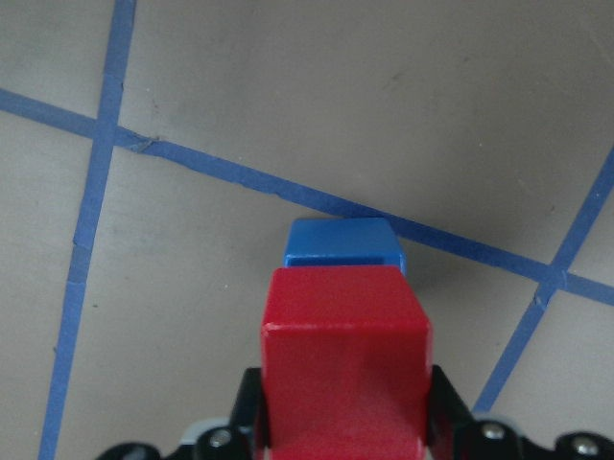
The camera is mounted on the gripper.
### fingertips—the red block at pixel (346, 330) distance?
1.6in from the fingertips.

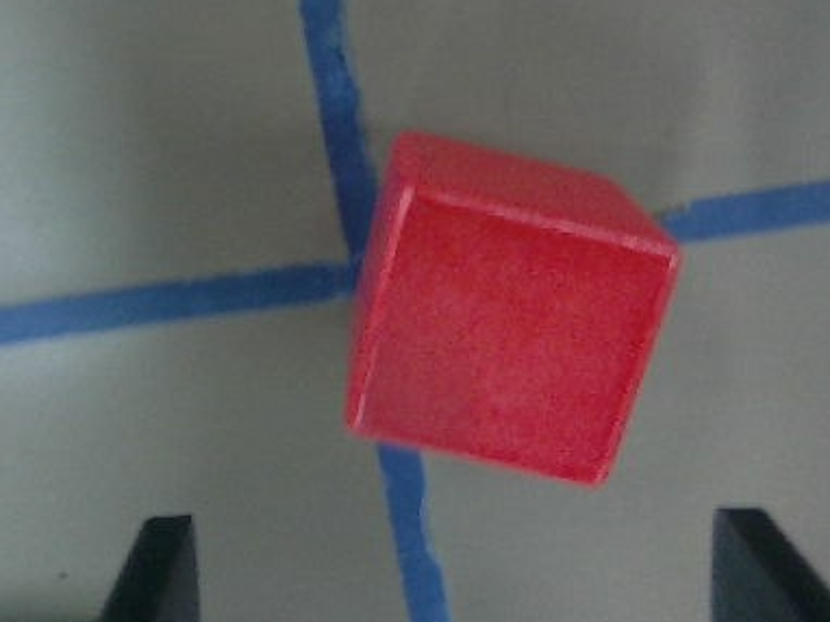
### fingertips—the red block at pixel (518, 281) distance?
1.8in from the fingertips.

